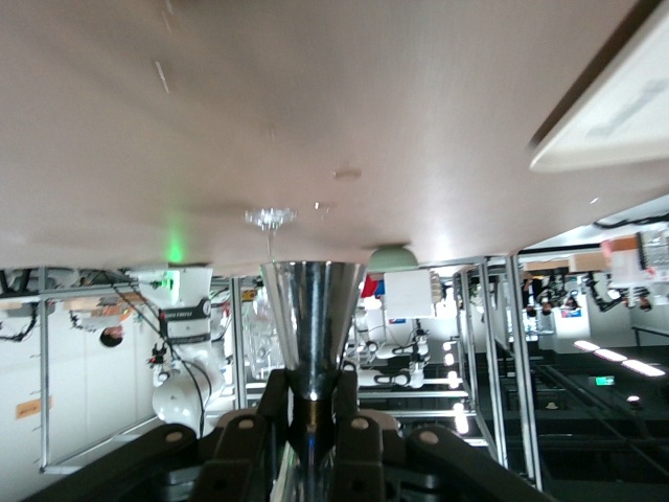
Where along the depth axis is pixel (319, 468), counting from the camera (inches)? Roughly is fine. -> 6 inches
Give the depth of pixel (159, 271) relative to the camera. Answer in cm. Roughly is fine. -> 105 centimeters
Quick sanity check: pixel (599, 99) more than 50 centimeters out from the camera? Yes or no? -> no
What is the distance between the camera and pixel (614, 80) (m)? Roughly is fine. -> 0.20 meters
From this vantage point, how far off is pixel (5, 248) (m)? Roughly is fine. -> 0.61 meters
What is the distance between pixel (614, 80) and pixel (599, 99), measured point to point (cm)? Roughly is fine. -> 3 centimeters
